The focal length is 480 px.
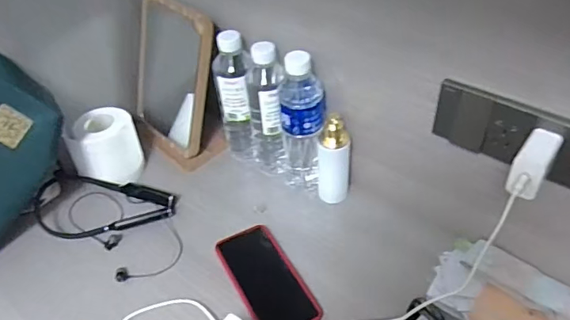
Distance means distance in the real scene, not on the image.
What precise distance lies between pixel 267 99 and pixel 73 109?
0.295 meters

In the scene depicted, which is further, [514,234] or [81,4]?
[81,4]

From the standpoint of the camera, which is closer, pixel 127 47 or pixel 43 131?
pixel 43 131

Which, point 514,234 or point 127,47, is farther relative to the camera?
point 127,47

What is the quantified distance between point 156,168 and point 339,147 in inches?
12.25

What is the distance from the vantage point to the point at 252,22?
2.235 feet

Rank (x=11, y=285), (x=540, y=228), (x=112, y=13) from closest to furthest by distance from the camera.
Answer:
(x=540, y=228) < (x=11, y=285) < (x=112, y=13)

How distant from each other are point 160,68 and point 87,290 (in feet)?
1.458

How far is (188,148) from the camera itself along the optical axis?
76.1 cm

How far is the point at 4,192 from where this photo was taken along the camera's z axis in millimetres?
638

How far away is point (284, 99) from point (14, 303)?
1.475 ft

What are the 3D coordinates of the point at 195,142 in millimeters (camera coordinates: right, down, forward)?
(-141, -27, 756)

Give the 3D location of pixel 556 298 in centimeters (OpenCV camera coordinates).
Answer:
(32.1, 16.3, 57.0)

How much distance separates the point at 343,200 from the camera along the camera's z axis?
0.716 meters

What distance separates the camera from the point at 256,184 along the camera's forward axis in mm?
750

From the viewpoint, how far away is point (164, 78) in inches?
36.50

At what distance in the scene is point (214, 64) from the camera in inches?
27.30

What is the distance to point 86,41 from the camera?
2.348 ft

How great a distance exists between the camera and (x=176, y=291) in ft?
2.072

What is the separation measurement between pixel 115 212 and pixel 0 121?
208mm

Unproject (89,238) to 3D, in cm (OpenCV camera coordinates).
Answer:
(-28.1, 11.3, 69.0)

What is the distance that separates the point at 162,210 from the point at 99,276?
12.4 centimetres

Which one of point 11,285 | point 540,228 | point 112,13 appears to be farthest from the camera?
point 112,13
